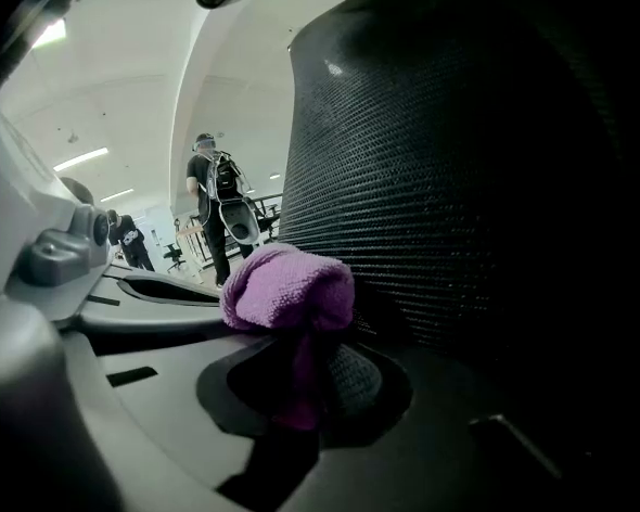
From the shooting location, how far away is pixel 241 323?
8.9cm

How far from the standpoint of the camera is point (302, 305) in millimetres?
87

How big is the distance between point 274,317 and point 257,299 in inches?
0.56

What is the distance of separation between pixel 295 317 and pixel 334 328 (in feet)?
0.081

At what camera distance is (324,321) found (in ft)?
0.309

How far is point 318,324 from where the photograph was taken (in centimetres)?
9.4

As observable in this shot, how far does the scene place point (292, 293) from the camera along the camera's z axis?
8.1cm

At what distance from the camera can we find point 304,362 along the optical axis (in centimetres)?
9.3

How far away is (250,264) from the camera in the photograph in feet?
0.297

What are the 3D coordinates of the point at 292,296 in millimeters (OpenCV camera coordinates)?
(-14, 21, 81)

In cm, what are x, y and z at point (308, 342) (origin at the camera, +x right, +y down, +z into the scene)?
(-0.7, 5.3, 9.5)

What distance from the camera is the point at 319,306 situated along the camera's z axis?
0.092m

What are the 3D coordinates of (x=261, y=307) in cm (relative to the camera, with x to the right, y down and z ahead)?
(-3.1, 2.8, 8.4)

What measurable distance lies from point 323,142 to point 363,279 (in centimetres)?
11.8

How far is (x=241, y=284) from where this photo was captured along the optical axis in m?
0.091
